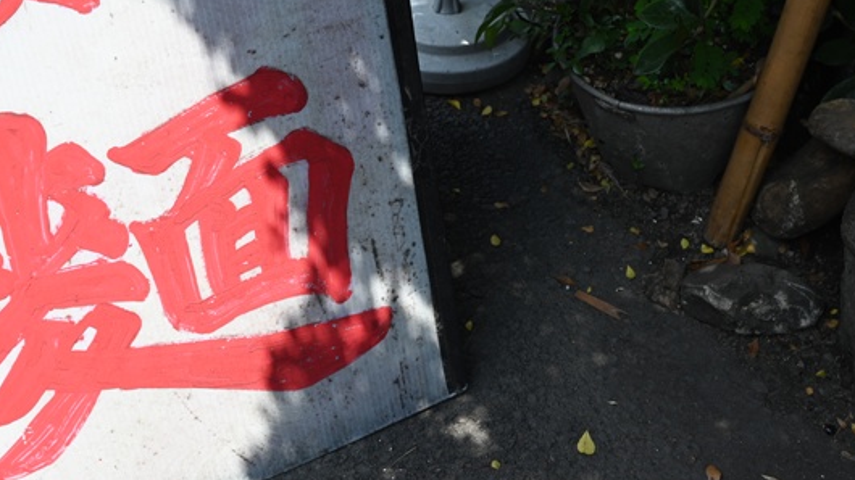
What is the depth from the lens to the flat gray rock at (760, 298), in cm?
150.3
